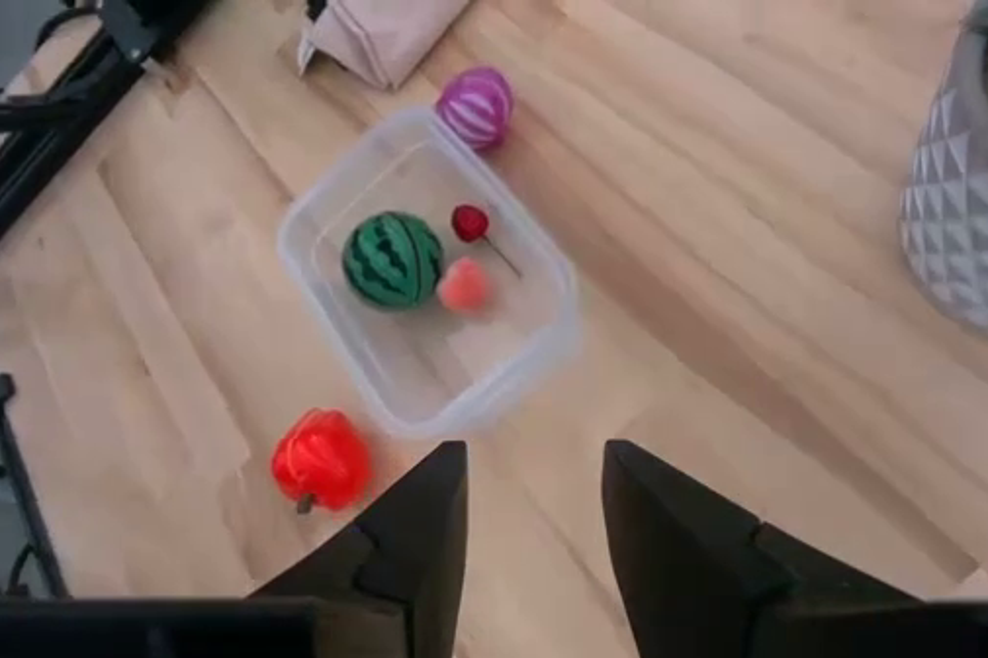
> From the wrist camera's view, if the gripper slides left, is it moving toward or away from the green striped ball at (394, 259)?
toward
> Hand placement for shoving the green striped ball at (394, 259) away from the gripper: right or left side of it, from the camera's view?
right
